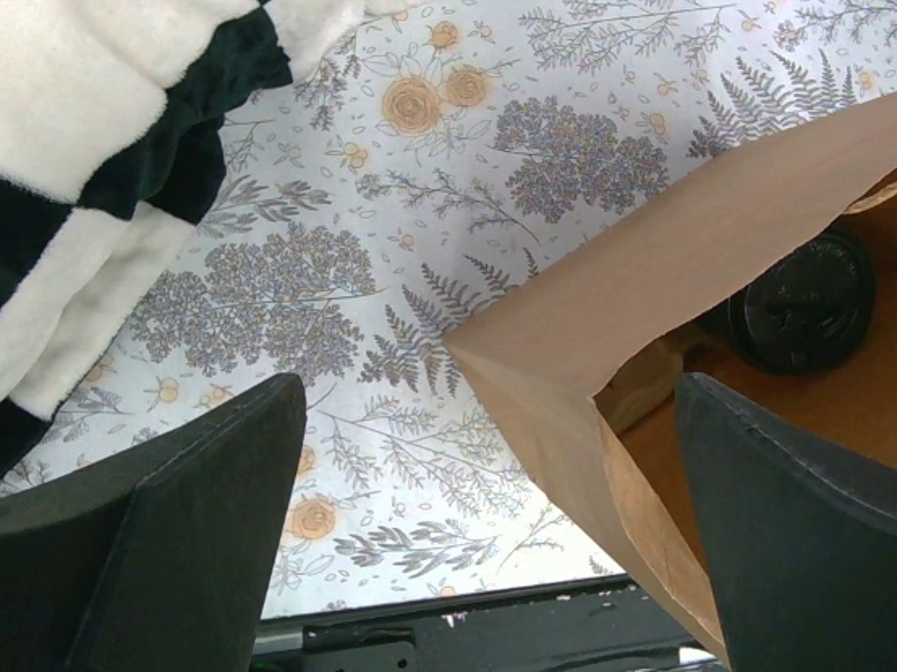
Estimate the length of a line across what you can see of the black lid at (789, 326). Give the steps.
Physical size ~ 8.4 cm
Edge pixels: (746, 359), (871, 267)
Apparent size = sqrt((871 - 746)**2 + (359 - 267)**2) = 155 px
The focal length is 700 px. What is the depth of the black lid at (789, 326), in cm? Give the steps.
Depth = focal length * physical size / apparent size = 700 * 8.4 / 155 = 37.9 cm
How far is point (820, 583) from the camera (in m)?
0.08
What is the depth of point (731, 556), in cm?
11.5
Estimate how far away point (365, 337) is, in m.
0.47
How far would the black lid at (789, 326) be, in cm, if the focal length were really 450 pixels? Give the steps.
Depth = focal length * physical size / apparent size = 450 * 8.4 / 155 = 24.4 cm
